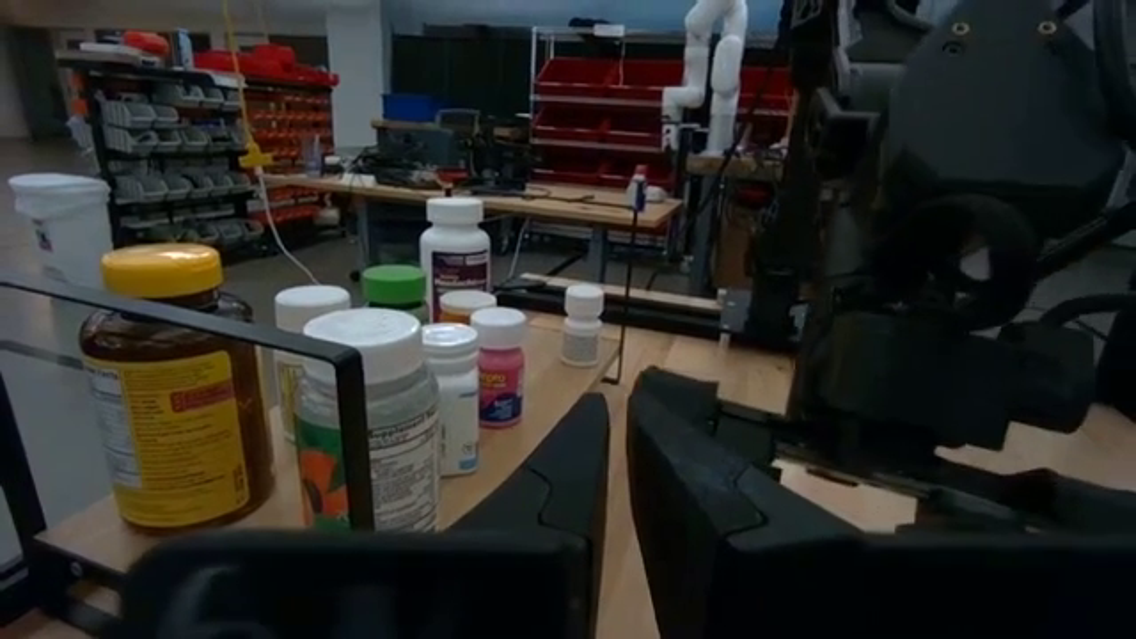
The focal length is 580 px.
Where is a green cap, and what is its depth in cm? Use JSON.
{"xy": [393, 281], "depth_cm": 39.5}
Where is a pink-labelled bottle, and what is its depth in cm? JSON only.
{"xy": [499, 325], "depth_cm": 38.6}
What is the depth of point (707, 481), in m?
0.071
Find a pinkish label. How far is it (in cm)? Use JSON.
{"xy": [503, 382], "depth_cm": 40.3}
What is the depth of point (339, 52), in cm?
434.9
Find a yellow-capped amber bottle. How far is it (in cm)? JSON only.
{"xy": [174, 375], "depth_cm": 26.0}
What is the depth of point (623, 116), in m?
3.840
